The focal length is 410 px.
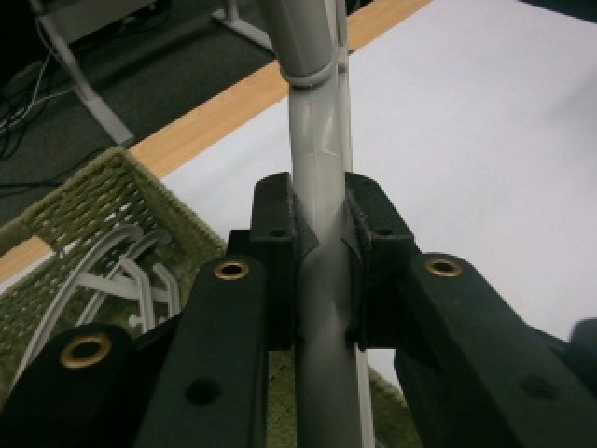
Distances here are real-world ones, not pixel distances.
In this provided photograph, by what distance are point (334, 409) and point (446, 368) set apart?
3.4 cm

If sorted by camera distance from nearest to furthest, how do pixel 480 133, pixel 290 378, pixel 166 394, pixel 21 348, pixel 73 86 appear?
1. pixel 166 394
2. pixel 290 378
3. pixel 21 348
4. pixel 480 133
5. pixel 73 86

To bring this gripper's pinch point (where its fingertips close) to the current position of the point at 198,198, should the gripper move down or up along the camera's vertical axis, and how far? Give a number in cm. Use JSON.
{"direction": "up", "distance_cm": 3.0}

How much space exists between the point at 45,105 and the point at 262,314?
206.7cm

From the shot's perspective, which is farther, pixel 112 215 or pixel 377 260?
pixel 112 215

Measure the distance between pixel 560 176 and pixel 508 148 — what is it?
5.9cm

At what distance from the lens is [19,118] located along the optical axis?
66.33 inches

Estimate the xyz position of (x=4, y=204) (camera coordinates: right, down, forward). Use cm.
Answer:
(-105.3, -7.0, 140.6)

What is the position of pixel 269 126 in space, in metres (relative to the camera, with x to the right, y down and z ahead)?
(-0.036, -0.122, 0.505)

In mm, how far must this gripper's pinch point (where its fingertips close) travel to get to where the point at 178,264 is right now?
304

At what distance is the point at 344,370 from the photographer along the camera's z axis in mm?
89

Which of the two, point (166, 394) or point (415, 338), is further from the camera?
point (415, 338)

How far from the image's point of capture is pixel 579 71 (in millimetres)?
519

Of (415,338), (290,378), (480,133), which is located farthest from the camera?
(480,133)

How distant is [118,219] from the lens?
0.36 metres

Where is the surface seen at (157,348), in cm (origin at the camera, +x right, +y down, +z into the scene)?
(-2.5, 2.2, 7.1)

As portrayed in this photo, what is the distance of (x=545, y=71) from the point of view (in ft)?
1.72

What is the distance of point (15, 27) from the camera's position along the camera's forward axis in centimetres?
157.0

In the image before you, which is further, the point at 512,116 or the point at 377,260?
the point at 512,116

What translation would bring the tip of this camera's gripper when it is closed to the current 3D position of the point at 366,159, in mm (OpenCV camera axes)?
(70, -74, 347)

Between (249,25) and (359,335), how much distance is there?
2.04 metres

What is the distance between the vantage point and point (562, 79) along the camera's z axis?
1.686 feet

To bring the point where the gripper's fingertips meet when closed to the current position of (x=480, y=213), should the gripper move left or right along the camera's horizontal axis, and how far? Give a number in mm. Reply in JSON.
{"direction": "right", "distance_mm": 173}

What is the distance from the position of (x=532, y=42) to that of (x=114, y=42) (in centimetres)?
199.6

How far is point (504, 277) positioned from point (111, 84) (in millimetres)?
1851

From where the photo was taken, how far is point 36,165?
1510 millimetres

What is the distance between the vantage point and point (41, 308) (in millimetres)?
346
